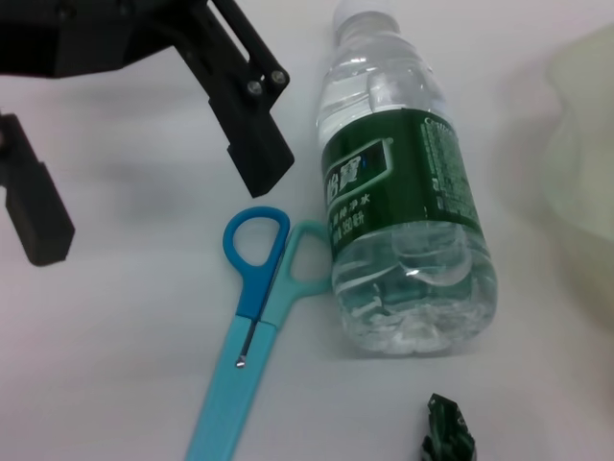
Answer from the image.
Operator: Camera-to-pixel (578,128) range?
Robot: About 10.3 inches
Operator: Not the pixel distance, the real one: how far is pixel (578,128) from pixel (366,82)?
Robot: About 3.9 inches
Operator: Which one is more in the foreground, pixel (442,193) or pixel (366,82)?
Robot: Pixel (442,193)
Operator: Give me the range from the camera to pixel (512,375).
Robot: About 9.4 inches
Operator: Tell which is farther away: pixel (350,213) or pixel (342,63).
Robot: Pixel (342,63)
